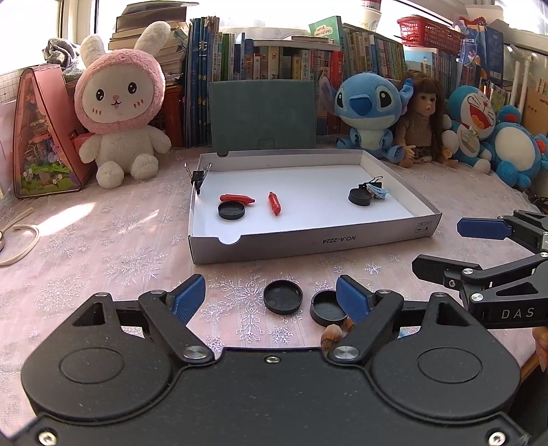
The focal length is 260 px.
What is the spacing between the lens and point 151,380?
45mm

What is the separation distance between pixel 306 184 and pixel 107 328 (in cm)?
35.6

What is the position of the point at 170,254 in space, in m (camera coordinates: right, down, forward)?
(-0.107, 0.040, 0.250)

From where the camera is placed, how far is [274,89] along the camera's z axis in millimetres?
465

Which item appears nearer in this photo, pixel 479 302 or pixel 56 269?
pixel 479 302

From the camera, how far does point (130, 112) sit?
1.133 feet

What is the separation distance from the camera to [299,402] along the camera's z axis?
0.142 ft

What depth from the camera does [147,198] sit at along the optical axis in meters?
0.340

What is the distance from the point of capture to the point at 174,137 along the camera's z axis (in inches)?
19.82

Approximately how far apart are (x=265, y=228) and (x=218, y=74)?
38.0cm

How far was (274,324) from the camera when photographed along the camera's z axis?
0.628ft

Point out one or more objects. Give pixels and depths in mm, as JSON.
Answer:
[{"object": "desk", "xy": [69, 213], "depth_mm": 298}]

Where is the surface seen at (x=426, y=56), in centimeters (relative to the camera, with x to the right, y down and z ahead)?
(44.5, -46.0, 52.9)

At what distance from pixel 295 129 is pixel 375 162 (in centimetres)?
17.8

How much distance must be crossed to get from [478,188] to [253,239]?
540 mm

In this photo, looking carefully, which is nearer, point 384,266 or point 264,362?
point 264,362

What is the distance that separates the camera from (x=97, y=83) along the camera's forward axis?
0.289 metres

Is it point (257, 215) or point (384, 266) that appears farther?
point (257, 215)
